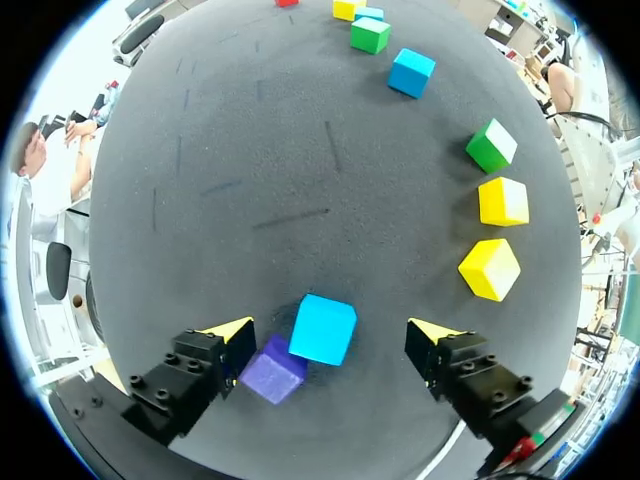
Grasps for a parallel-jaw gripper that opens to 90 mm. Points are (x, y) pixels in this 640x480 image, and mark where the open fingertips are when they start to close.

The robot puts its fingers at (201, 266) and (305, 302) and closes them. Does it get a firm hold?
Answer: No

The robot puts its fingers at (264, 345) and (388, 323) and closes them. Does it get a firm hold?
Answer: No

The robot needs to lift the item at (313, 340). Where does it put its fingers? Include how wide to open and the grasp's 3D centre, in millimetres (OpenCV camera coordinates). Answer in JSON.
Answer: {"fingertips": [[282, 311], [364, 333]], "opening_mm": 53, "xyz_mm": [-4, 49, 125]}

